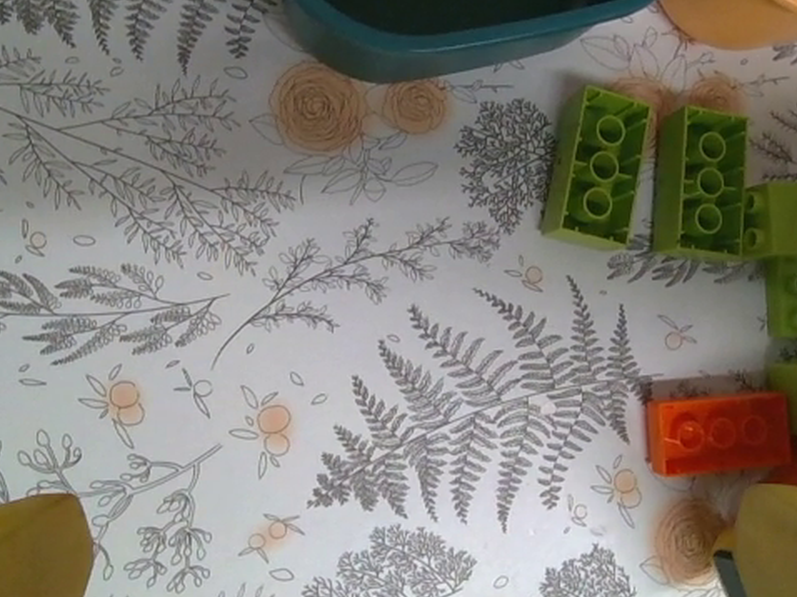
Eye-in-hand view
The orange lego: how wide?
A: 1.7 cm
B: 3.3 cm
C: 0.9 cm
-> B
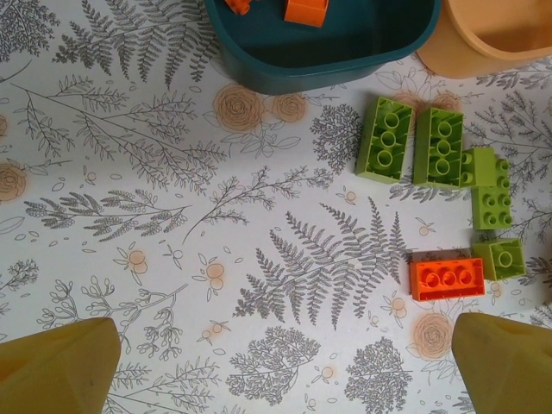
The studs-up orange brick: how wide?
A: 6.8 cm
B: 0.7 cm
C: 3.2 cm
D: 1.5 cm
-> C
